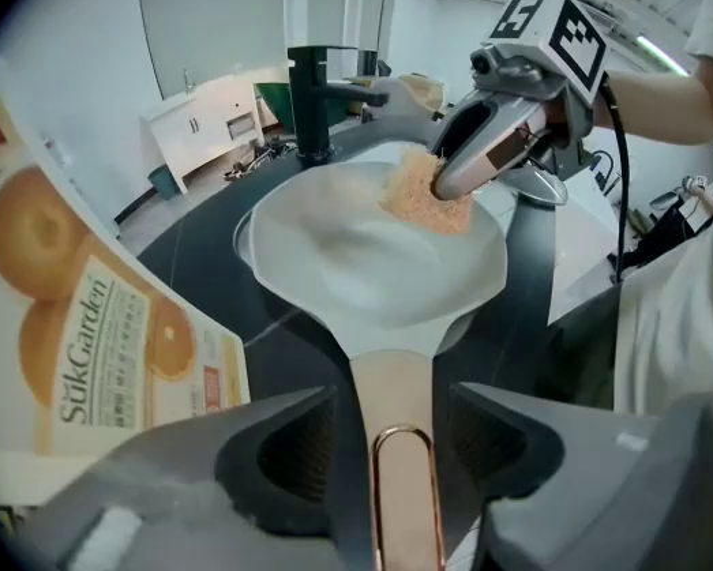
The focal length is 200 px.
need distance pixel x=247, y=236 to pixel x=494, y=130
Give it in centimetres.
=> 27.6 cm
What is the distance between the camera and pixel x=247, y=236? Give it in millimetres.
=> 243 mm
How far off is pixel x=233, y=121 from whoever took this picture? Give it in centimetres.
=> 152.5 cm
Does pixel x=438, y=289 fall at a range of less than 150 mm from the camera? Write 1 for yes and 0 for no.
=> 0
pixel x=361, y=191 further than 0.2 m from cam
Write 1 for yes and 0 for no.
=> 1
